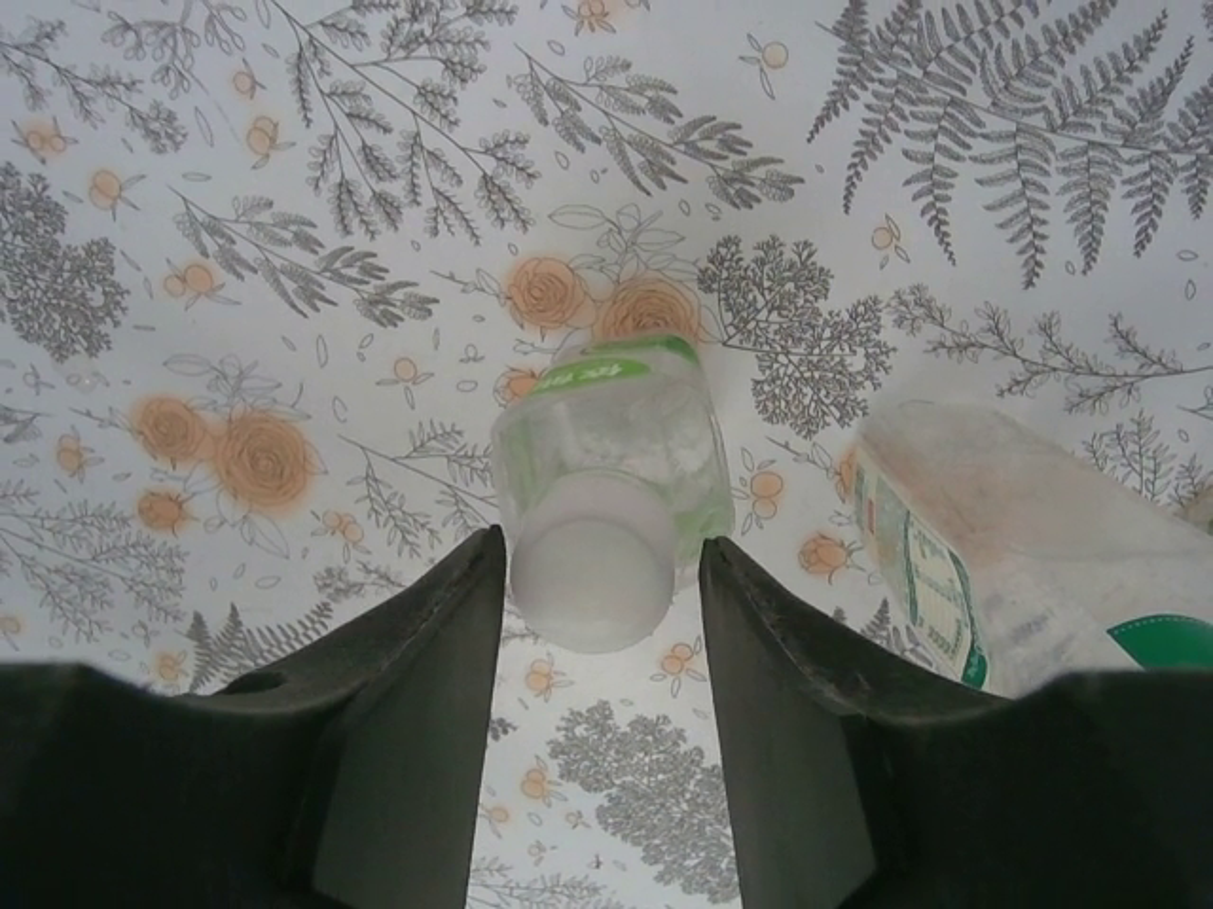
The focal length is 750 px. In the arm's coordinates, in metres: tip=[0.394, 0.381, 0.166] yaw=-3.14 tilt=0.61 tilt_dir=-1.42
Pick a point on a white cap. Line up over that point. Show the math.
White cap: pixel (592, 572)
Spot straight below the gripper: (601, 547)
Offset right in the picture ≈ -0.001 m
Offset up in the picture ≈ -0.001 m
Picture right, in the arm's axes = (cos(yaw), sin(yaw)) = (cos(-3.14), sin(-3.14)) = (-1.000, -0.002)
Picture up, in the arm's axes = (-sin(yaw), cos(yaw)) = (0.002, -1.000)
Move = offset right × picture right + offset up × picture up = -0.001 × (-1.000, -0.002) + (-0.001) × (0.002, -1.000) = (0.001, 0.001) m
New position = tip + move = (0.394, 0.381) + (0.001, 0.001) = (0.395, 0.382) m
Distance to move = √(0.001² + 0.001²) = 0.001 m
Lined up to begin with (within 0.02 m)? 0.001 < 0.02, so yes
